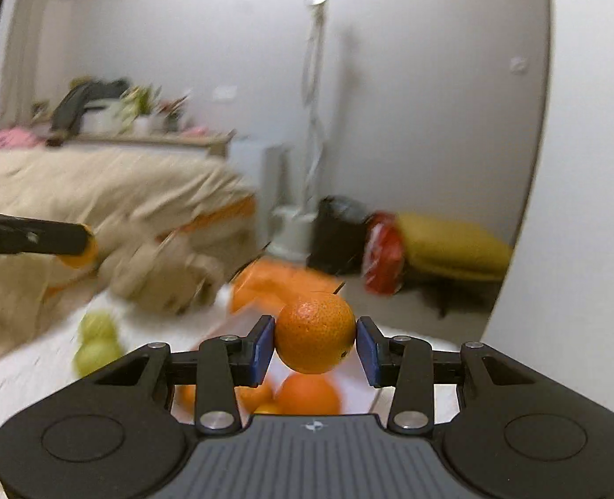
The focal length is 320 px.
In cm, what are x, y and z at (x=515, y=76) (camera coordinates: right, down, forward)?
(114.9, -95.7, 136.6)

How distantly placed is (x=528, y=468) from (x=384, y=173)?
1873mm

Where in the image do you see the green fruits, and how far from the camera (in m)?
[97, 343], 0.323 m

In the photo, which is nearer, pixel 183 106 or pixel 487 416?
pixel 487 416

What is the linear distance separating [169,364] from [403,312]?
1562 mm

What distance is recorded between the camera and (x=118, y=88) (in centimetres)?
206.2

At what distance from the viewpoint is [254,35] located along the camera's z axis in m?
1.74

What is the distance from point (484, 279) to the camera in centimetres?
139.9

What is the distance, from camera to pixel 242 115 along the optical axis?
1.95 metres

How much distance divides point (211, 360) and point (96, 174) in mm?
937

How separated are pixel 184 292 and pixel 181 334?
0.206ft

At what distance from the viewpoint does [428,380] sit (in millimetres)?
70

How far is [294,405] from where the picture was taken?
0.30 meters

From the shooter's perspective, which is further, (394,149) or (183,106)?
(183,106)

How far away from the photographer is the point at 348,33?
1.58m

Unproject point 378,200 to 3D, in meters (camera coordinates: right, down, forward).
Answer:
(0.418, -0.286, 1.875)

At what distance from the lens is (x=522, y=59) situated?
51.69 inches

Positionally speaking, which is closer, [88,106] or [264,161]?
[264,161]
